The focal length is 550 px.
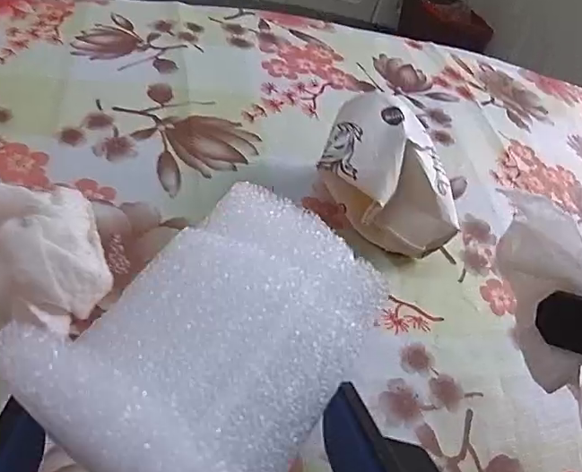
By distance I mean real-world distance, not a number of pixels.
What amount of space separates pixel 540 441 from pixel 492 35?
1.59 metres

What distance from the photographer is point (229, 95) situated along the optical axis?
328mm

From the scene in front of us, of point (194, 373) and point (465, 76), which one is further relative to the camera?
point (465, 76)

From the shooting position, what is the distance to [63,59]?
312mm

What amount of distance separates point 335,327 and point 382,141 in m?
0.15

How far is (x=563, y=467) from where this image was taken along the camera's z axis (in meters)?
0.22

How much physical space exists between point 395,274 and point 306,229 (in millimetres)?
137

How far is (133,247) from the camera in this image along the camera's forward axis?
234 millimetres

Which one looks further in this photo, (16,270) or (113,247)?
(113,247)

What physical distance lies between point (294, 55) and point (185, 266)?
29.7cm

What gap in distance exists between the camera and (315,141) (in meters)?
0.32

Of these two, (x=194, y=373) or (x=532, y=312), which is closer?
(x=194, y=373)

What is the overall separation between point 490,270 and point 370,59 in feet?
0.66

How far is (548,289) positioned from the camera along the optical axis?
0.577 feet

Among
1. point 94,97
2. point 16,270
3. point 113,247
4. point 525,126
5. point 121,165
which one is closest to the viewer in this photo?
point 16,270

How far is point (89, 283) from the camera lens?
178mm

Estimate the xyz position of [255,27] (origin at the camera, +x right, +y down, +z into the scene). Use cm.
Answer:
(-2.3, -15.8, 39.7)

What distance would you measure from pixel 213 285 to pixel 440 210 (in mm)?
172

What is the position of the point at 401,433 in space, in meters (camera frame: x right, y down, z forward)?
(0.047, 0.079, 0.212)

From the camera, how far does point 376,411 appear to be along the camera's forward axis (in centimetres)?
21.5

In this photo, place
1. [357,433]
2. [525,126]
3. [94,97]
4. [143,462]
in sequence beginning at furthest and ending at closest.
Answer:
[525,126] > [94,97] > [357,433] > [143,462]

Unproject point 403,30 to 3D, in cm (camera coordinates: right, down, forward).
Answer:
(37.4, -63.9, 163.9)

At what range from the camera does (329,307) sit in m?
0.13
